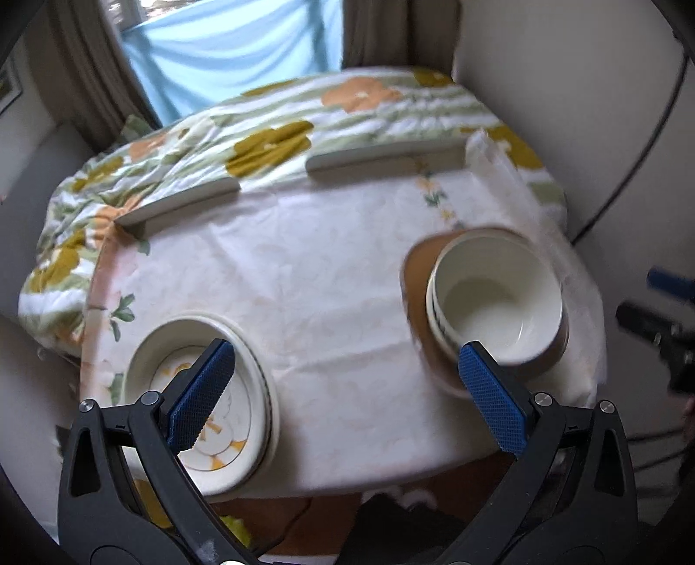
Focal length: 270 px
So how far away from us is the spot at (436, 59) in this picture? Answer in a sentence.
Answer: I'd say 109.8 cm.
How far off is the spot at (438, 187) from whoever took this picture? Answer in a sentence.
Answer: Its depth is about 35.7 cm.
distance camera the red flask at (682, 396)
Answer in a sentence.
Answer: I can't answer that: there isn't a red flask in the photo.
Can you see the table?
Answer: yes
